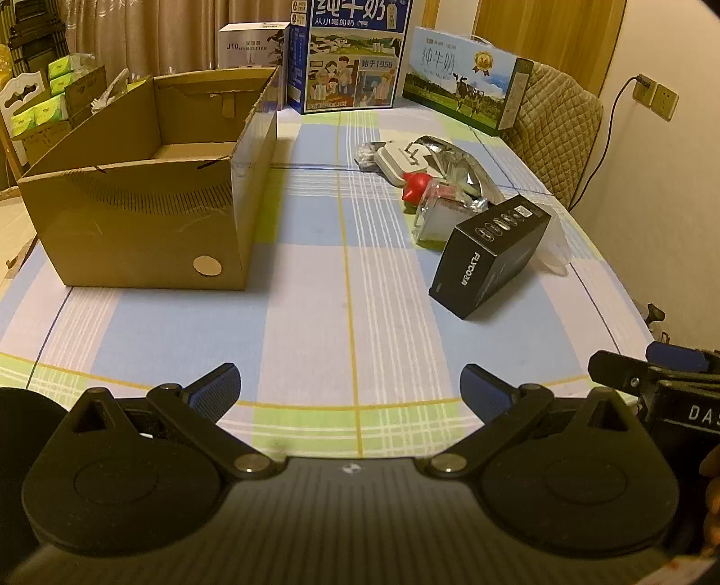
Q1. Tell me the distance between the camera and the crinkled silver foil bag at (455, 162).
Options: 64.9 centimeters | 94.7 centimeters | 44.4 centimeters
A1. 44.4 centimeters

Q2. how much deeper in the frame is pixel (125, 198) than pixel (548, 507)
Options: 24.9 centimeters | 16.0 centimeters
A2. 16.0 centimeters

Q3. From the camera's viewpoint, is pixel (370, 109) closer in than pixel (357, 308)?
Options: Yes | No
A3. No

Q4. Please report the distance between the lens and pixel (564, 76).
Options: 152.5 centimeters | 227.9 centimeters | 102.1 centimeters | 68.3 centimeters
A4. 68.3 centimeters

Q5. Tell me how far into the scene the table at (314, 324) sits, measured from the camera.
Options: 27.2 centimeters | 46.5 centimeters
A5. 27.2 centimeters

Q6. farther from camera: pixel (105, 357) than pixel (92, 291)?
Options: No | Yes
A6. No

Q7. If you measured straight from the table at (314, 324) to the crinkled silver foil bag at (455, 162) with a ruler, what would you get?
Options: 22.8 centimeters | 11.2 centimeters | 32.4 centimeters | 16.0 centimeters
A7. 32.4 centimeters

